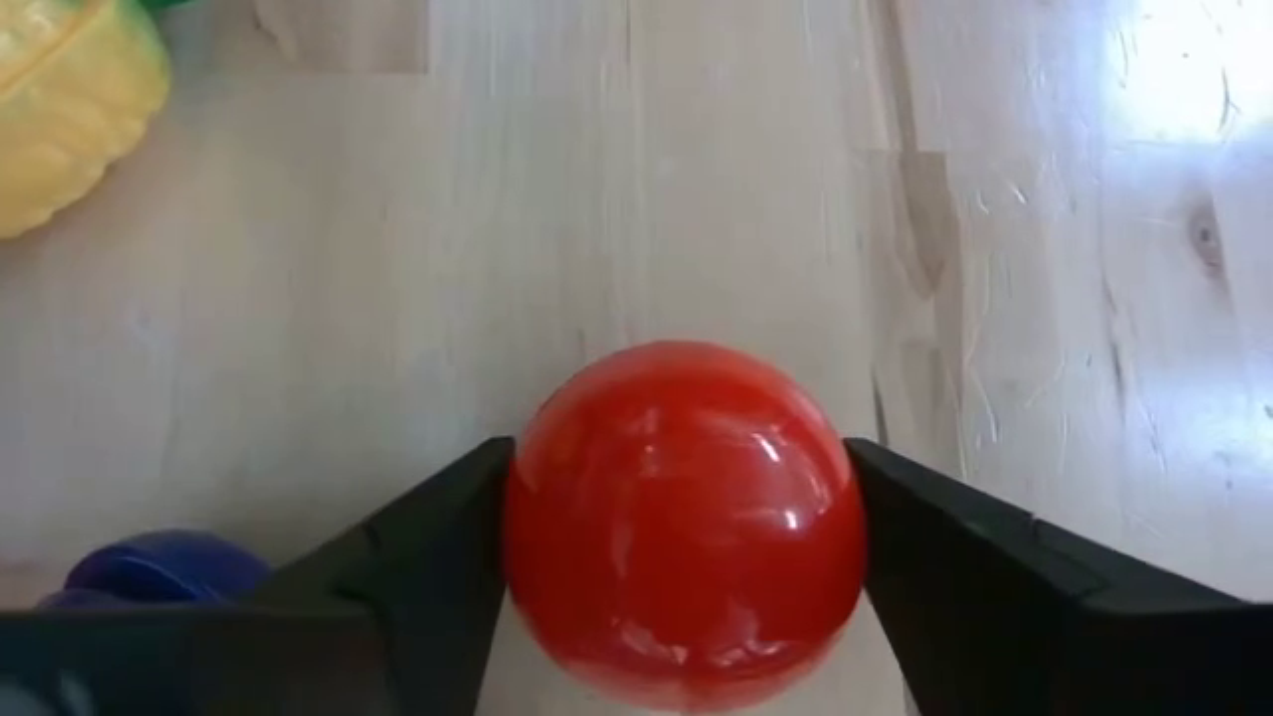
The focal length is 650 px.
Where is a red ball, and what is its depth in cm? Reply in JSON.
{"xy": [687, 526], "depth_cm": 7.9}
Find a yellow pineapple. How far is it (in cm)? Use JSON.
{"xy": [86, 76], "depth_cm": 9.8}
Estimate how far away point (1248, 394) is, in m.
0.141
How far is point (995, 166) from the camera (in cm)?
14.3
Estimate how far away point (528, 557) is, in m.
0.085
